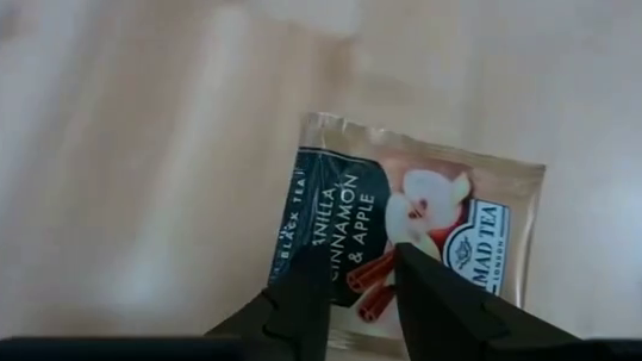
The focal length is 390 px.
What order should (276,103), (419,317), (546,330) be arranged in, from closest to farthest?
1. (546,330)
2. (419,317)
3. (276,103)

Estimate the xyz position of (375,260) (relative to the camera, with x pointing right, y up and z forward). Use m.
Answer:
(0.014, -0.020, 0.096)

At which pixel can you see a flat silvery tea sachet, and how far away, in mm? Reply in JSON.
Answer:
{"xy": [428, 203], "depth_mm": 101}

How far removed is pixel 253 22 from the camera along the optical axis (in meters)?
0.11

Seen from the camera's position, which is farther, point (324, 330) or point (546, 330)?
point (324, 330)

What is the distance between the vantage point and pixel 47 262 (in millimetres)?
84

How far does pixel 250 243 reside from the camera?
91 mm

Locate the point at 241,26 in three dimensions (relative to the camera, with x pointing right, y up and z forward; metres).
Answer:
(-0.022, 0.042, 0.108)

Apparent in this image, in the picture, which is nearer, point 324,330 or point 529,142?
point 324,330

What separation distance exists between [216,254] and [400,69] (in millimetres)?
72

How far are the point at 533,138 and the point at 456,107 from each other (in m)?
0.03

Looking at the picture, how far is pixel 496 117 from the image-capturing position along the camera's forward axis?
0.11 m

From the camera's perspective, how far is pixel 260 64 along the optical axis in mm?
106

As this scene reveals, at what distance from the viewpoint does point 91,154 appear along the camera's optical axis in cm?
9.2

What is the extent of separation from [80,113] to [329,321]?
0.08m

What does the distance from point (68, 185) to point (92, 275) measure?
0.02 m

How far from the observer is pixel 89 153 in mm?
92

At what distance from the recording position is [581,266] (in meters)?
0.11
